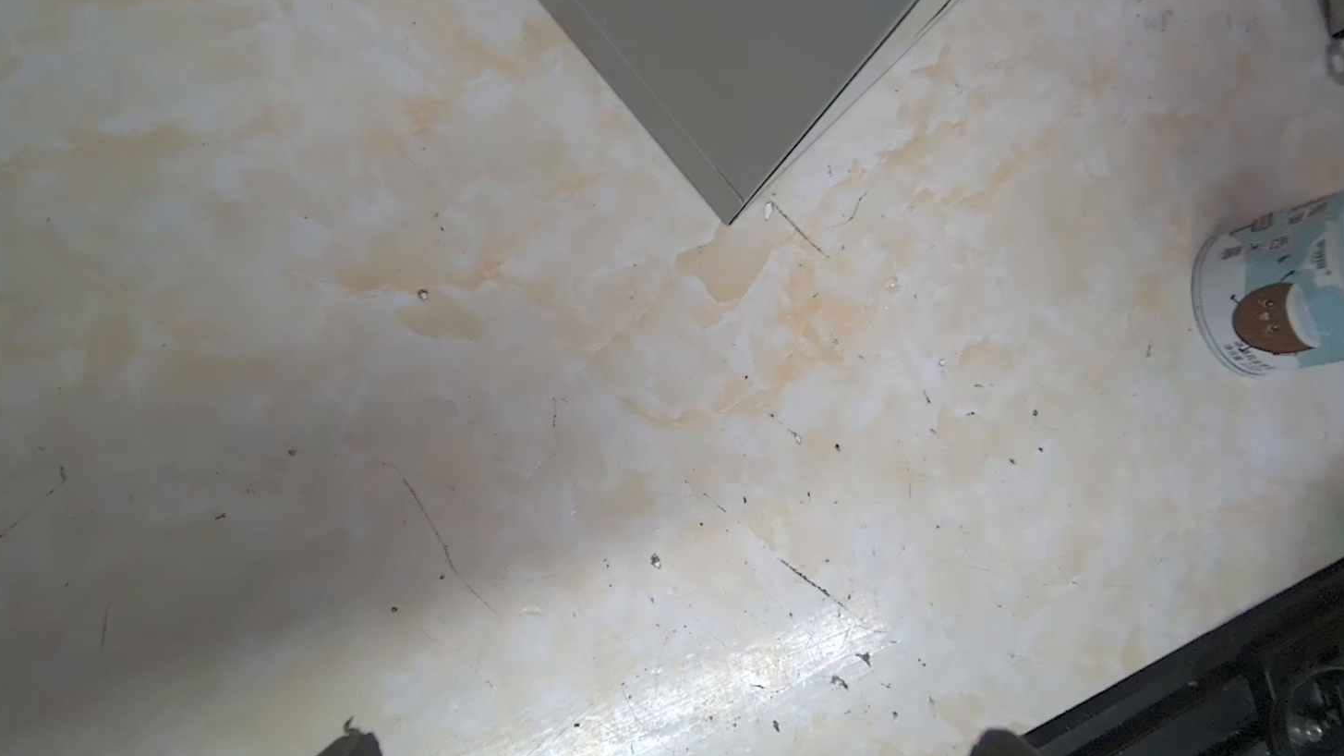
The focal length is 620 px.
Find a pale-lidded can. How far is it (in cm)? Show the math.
Position in the image: (1327, 282)
Endpoints: (1308, 201), (1336, 360)
Size in pixels = sqrt((1336 - 1308)**2 + (360 - 201)**2) = 161 px
Real size ~ 7.1 cm
Depth = focal length * real size / size in pixels = 620 * 7.1 / 161 = 27.3 cm
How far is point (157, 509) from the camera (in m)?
0.195
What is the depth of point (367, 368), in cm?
21.6
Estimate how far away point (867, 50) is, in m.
0.159
